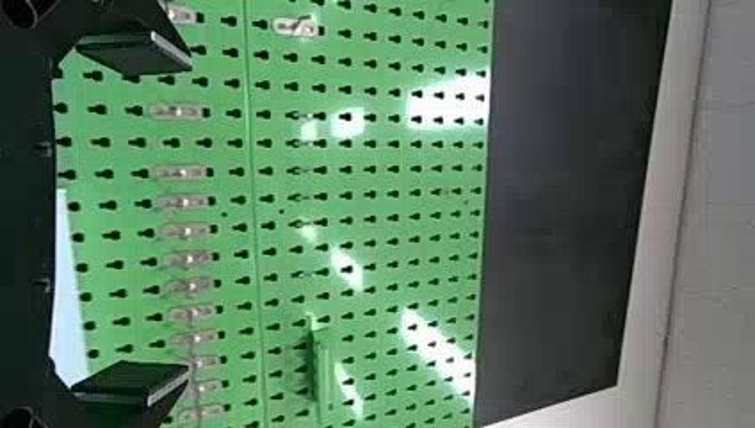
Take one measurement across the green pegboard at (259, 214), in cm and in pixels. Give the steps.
True size ≈ 76.6 cm
Opposite edges: (72, 214), (481, 214)
Size in pixels = 481 − 72 = 409 px
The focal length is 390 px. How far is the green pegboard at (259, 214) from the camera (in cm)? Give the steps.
Distance from the camera = focal length × true size ÷ size in pixels = 390 × 76.6 ÷ 409 = 73.0 cm
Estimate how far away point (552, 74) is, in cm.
94.0
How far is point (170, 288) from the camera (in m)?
0.661
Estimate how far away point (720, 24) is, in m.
1.137
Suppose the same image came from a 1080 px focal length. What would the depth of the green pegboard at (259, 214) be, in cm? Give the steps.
Distance from the camera = focal length × true size ÷ size in pixels = 1080 × 76.6 ÷ 409 = 202.3 cm
